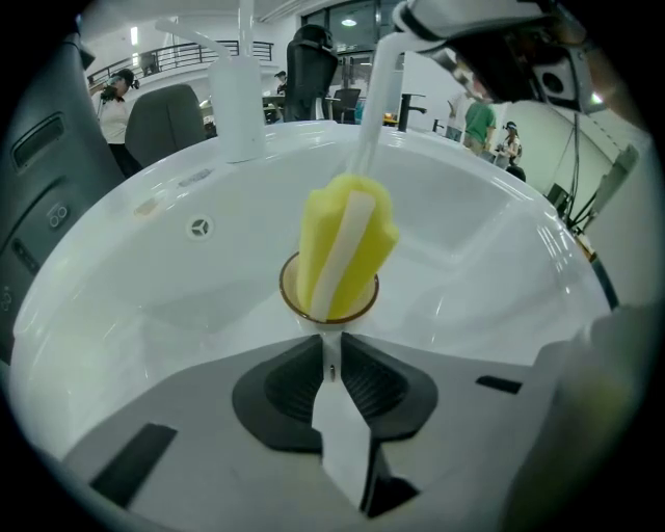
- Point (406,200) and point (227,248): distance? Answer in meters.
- 0.283 m
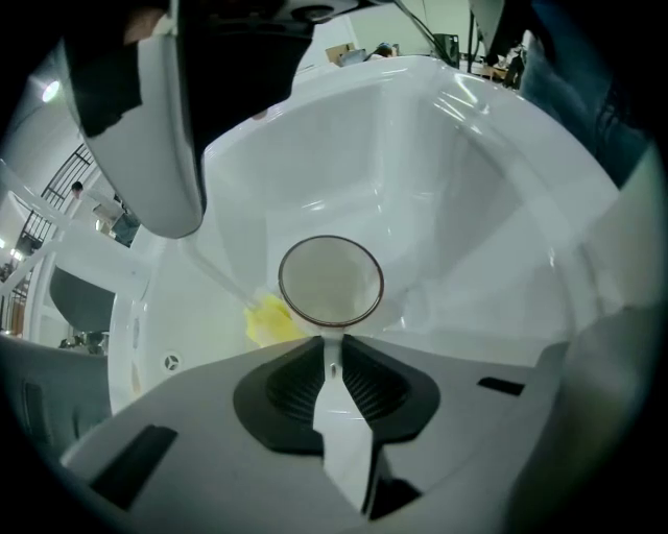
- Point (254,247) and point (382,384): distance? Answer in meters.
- 0.260 m
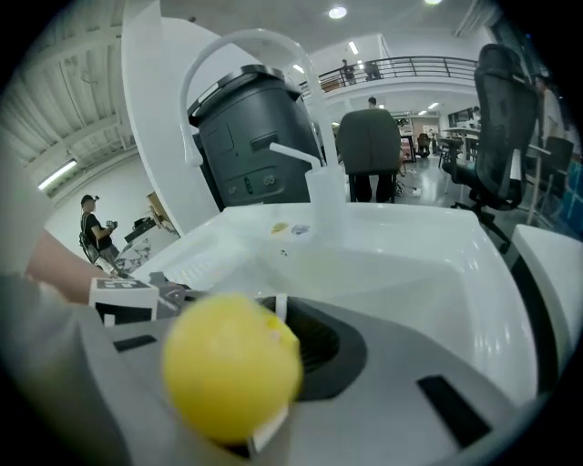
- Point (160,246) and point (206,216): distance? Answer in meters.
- 0.420 m
